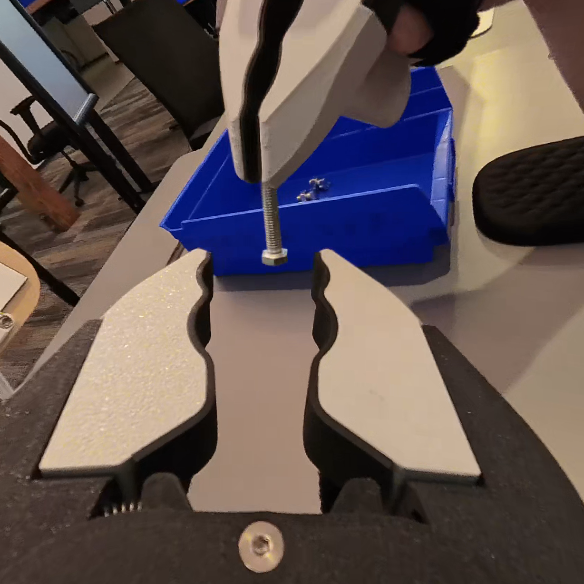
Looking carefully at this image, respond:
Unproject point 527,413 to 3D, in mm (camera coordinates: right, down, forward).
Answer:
(153, 79, 267)

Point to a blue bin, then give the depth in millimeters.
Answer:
[378, 216], 335 millimeters

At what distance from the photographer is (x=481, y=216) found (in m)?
0.372

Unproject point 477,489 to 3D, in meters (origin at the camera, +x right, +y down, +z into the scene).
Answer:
(0.029, 0.031, 0.064)

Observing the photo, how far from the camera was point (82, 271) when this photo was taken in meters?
2.293

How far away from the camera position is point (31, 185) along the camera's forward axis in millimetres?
2603

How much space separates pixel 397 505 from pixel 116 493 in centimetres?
4.7

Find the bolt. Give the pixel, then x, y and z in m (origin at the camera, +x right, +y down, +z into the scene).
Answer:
(270, 216), at (-0.009, -0.028, 0.140)

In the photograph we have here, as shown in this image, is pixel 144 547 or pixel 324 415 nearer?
pixel 144 547

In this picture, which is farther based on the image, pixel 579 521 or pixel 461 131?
pixel 461 131

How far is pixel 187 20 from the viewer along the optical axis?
1.385 metres

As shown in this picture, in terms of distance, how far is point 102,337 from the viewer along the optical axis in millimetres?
85

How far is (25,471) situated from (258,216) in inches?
12.79

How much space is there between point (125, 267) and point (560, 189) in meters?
0.571

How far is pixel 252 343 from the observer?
1.299ft

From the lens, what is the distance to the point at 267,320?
40.8cm

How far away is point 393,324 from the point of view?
0.096 meters

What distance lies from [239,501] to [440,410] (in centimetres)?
26.9
